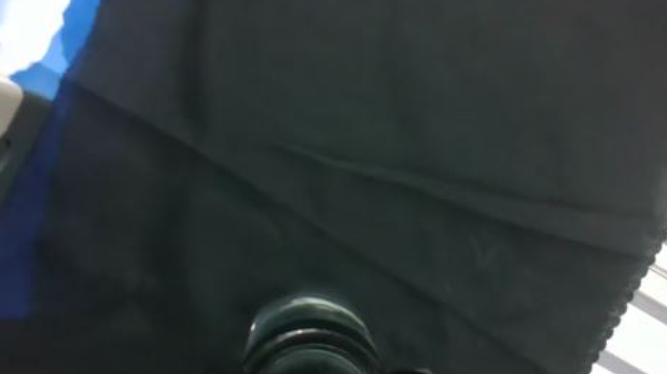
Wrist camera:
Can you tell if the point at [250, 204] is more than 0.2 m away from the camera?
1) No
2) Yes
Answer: 2
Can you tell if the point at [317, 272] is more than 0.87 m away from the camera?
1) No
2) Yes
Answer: 1
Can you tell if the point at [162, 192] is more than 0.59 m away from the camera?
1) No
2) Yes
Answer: 1
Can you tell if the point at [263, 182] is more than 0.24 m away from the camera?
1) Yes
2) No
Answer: 1
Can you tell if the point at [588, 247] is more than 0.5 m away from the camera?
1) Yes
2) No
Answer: 2
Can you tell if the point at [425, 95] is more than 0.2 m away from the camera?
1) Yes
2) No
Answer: 1
